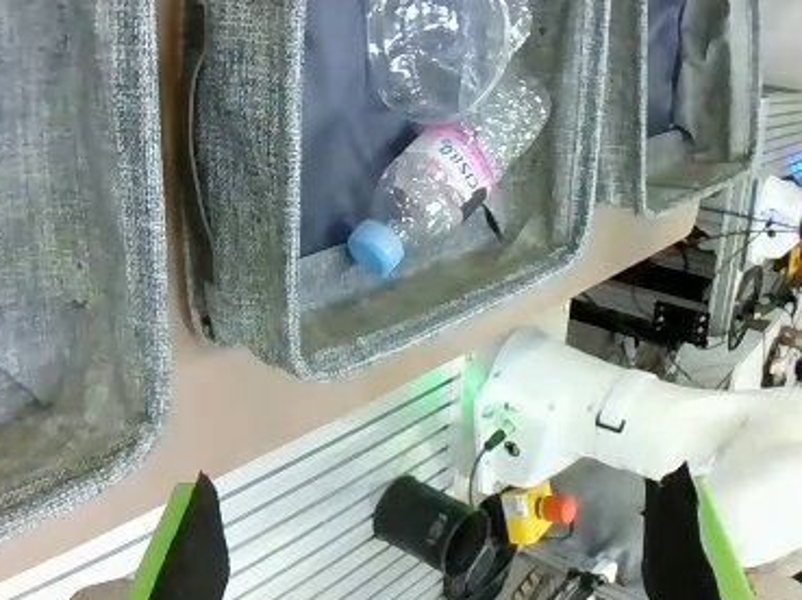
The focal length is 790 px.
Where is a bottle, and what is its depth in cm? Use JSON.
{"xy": [442, 179], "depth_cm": 45.2}
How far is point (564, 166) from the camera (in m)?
0.537
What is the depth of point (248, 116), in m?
0.318
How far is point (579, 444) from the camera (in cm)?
86.6
